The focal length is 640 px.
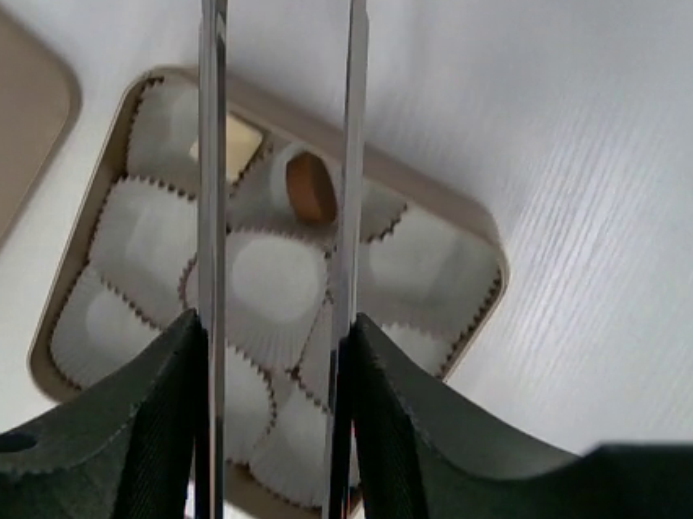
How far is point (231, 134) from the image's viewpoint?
304mm

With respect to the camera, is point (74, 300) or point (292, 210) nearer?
point (292, 210)

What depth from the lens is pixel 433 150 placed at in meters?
0.312

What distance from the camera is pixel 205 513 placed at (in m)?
0.122

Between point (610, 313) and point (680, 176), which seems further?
point (610, 313)

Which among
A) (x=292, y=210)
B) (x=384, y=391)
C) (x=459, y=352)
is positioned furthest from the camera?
(x=292, y=210)

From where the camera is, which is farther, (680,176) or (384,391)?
(680,176)

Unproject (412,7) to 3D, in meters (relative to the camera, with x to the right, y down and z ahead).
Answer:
(0.030, -0.116, 0.293)

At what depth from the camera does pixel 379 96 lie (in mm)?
307

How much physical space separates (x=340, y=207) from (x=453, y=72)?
82 millimetres

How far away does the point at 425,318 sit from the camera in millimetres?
308

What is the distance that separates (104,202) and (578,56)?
23.4 centimetres

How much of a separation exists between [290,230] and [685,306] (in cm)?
19.2

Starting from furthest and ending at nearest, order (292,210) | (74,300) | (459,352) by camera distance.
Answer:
(74,300)
(292,210)
(459,352)

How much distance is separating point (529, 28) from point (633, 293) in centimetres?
13.5

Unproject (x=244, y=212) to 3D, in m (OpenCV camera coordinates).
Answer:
(-0.050, -0.023, 0.307)

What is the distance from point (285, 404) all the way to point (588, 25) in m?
0.228

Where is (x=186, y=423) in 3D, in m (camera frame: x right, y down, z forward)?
(-0.027, 0.028, 0.106)

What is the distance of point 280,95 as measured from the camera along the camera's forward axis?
12.34 inches

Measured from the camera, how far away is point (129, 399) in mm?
88

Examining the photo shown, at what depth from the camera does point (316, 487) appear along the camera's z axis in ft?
1.119

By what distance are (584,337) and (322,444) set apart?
0.468ft

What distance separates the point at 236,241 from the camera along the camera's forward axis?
1.011 feet
